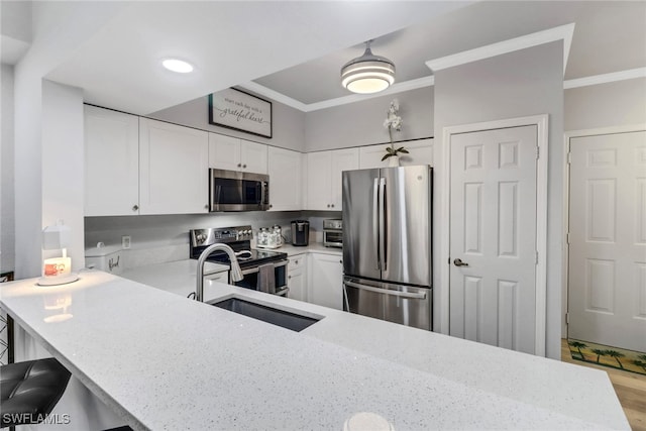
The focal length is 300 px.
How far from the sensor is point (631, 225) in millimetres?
2824

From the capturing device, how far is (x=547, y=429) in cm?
51

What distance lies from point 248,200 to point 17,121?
5.67 feet

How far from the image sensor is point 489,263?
239 cm

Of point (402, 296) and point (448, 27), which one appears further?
point (402, 296)

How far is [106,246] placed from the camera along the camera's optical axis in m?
2.29

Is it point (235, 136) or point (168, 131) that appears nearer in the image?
point (168, 131)

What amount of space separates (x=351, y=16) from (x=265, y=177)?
2.38 meters

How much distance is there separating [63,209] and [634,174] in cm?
451

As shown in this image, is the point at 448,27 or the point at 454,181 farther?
the point at 454,181

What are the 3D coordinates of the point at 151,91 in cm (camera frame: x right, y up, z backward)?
(-103, 75, -182)

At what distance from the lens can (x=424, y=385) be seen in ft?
2.14

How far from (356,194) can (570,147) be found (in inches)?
87.6

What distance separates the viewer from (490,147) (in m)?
2.38

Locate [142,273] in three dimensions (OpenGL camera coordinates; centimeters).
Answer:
(-140, -45, -233)

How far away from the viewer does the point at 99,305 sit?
1.20 m

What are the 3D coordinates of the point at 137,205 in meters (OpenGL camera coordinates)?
(-1.40, 0.08, -2.28)

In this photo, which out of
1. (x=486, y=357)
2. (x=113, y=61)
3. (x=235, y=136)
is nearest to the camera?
(x=486, y=357)

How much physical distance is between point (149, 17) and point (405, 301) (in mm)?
2511

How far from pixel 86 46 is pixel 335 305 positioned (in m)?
2.84

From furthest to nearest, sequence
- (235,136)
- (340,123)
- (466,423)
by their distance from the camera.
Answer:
1. (340,123)
2. (235,136)
3. (466,423)

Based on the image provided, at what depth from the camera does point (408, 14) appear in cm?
108

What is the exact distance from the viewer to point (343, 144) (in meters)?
3.70
